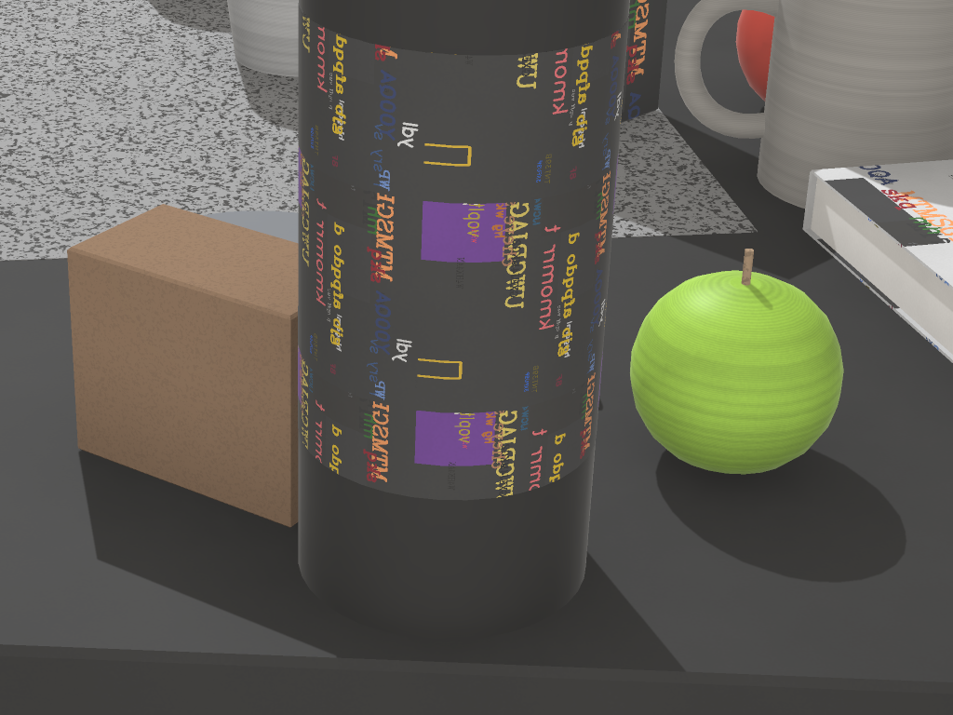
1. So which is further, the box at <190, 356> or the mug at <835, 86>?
The mug
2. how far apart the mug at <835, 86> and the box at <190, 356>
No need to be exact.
~0.31 m
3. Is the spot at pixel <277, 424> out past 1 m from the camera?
Nope
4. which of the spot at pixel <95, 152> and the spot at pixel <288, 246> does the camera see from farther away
The spot at pixel <95, 152>
